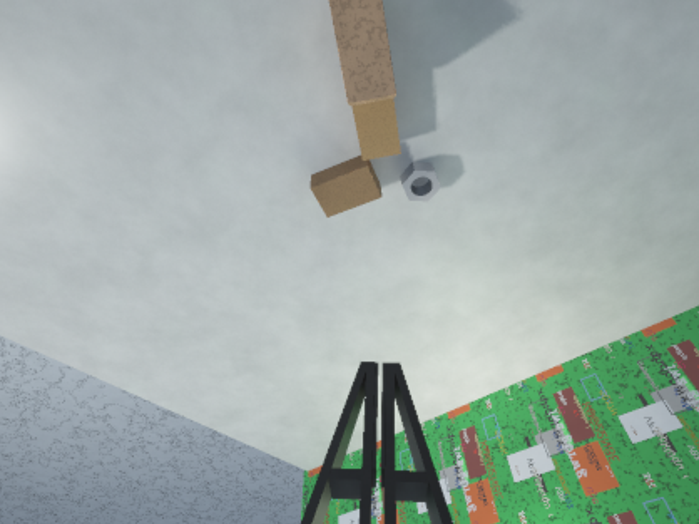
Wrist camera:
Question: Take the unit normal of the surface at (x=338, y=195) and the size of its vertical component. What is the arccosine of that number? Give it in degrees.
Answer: 0

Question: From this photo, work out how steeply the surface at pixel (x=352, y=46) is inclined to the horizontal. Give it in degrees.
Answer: 23

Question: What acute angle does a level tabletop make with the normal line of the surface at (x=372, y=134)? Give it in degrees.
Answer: 90

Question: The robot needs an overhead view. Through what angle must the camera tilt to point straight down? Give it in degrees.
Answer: 41

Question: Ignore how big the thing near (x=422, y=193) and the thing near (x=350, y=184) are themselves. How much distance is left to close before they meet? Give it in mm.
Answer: 24

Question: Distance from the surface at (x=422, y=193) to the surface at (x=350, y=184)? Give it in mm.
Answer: 86

